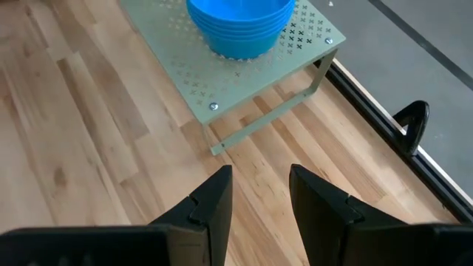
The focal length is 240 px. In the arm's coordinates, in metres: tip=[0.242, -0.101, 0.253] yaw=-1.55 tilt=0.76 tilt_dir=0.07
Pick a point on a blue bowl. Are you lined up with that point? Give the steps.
Blue bowl: at (230, 12)
Spot straight below the gripper: (254, 216)
Offset right in the picture ≈ -0.027 m
Offset up in the picture ≈ 0.229 m
Picture right, in the arm's axes = (cos(yaw), sin(yaw)) = (cos(-1.55), sin(-1.55)) = (0.021, -1.000)
Picture up, in the arm's axes = (-sin(yaw), cos(yaw)) = (1.000, 0.021)
Move = offset right · picture right + offset up · picture up = -0.027 · (0.021, -1.000) + 0.229 · (1.000, 0.021) = (0.228, 0.032) m
Goal = tip + move = (0.242, -0.101) + (0.228, 0.032) = (0.470, -0.069) m
Length of the move = √(0.228² + 0.032²) = 0.230 m
Lined up (within 0.02 m)? 0.230 ≥ 0.02, so no
